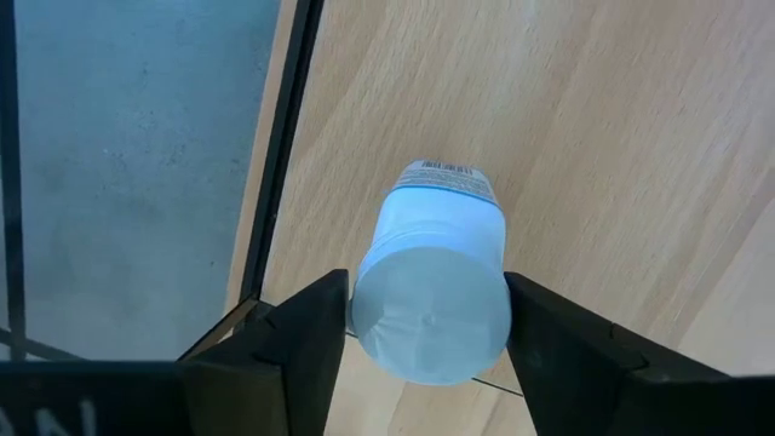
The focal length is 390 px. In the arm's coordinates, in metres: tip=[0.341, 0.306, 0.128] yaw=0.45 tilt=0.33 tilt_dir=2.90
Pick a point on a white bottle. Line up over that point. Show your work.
White bottle: pixel (431, 307)
Where the gripper would land: (427, 290)
Error right in the image ≈ 0.005 m
Error up in the image ≈ 0.003 m
Image right, in the arm's axes = (cos(yaw), sin(yaw)) = (cos(0.45), sin(0.45)) = (0.900, 0.435)
Image up, in the arm's axes = (-sin(yaw), cos(yaw)) = (-0.435, 0.900)
Move = error right · image right + error up · image up = 0.005 · (0.900, 0.435) + 0.003 · (-0.435, 0.900) = (0.003, 0.005) m
Target = tip + move = (0.341, 0.306) + (0.003, 0.005) = (0.344, 0.311) m
Distance to move = √(0.003² + 0.005²) = 0.006 m
Lined up before moving (within 0.02 m)? 0.006 < 0.02, so yes
